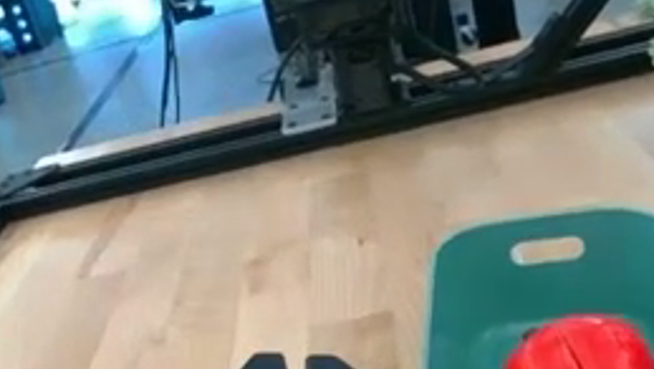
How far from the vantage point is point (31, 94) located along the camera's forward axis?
16.428 ft

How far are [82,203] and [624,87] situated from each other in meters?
0.479

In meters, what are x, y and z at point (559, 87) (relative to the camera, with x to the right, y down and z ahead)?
(0.192, -0.080, 0.725)

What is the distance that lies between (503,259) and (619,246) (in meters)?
0.054

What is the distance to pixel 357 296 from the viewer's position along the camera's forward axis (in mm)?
497

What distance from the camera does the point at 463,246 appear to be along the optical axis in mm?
424

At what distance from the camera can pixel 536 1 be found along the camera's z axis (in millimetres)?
1118

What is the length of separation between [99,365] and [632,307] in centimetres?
30.0

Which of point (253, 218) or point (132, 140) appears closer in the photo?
point (253, 218)

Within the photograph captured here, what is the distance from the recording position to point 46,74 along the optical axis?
518.5 cm

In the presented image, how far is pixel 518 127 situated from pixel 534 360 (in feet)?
1.219

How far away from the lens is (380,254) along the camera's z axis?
537 millimetres

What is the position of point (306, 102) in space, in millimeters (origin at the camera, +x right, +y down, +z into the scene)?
(-22, -76, 789)

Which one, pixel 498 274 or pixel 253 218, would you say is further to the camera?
pixel 253 218

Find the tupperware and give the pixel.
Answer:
(551,248)

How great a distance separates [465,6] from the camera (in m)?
1.123

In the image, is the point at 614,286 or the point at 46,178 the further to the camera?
the point at 46,178

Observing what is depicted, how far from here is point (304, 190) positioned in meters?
0.662
